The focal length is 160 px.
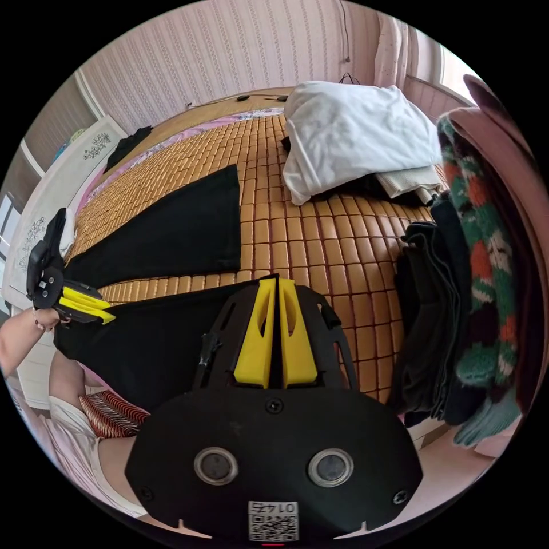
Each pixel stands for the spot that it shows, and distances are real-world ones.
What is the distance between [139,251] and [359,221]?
0.43 meters

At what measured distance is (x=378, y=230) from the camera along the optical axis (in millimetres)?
223

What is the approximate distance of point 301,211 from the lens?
0.25 meters

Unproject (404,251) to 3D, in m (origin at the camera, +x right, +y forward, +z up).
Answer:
(0.194, 0.194, 0.043)

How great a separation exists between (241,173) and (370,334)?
385 mm

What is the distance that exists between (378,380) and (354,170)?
0.29m

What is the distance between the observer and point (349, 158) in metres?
0.18

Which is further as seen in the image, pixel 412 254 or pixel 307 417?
pixel 412 254

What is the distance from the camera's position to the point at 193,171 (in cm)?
35.0

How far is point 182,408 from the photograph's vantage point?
0.133 feet

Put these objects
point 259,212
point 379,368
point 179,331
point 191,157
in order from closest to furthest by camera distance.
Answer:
point 379,368
point 179,331
point 259,212
point 191,157

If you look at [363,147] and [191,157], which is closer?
[363,147]

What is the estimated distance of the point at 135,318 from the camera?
22.3 cm

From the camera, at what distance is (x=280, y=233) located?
242 millimetres

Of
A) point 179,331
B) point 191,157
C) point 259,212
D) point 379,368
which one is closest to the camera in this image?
point 379,368

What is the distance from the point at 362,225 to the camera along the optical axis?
0.23 m

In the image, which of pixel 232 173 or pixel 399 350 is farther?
pixel 232 173

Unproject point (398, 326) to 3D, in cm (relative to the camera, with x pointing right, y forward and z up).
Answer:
(16.6, 17.4, -6.2)

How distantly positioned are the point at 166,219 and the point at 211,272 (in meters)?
0.19

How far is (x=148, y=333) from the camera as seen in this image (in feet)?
0.69

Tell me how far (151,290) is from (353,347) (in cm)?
33.1

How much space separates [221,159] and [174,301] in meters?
0.38

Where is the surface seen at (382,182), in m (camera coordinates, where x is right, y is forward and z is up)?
(0.186, 0.211, 0.168)
